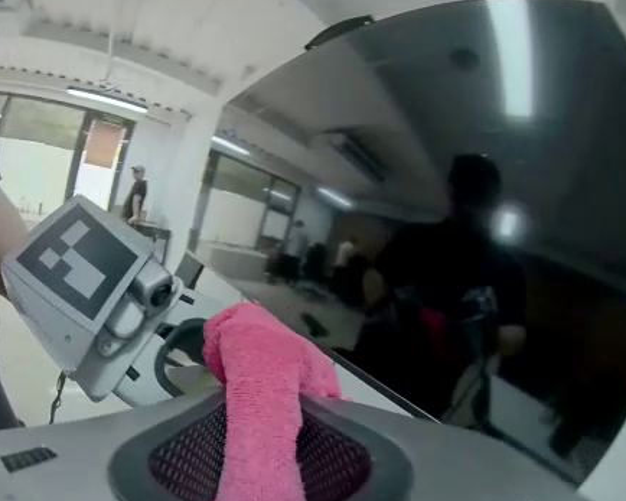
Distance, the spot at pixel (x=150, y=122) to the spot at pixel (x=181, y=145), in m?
0.75

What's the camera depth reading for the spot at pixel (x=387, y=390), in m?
0.26

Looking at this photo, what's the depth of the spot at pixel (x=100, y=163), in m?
2.33

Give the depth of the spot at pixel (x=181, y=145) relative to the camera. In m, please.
2.81

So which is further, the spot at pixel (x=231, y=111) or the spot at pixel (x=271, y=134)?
spot at pixel (x=231, y=111)

